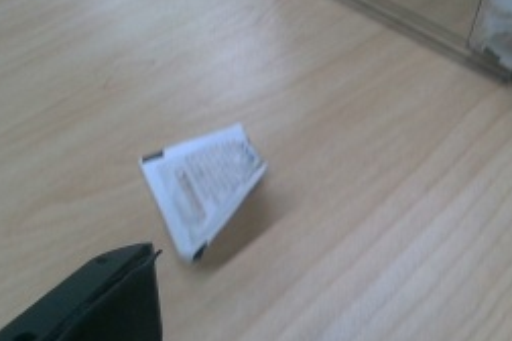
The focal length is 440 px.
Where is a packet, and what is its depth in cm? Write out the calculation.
Pixel: (206, 189)
Edge pixels: (162, 212), (264, 167)
Span in pixels = sqrt((264 - 162)^2 + (212 - 167)^2) = 111 px
True span ≈ 4.6 cm
Depth = focal length * true span / span in pixels = 440 * 4.6 / 111 = 18.2 cm
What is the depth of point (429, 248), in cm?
17.6
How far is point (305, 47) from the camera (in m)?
0.25
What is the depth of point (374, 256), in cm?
17.5
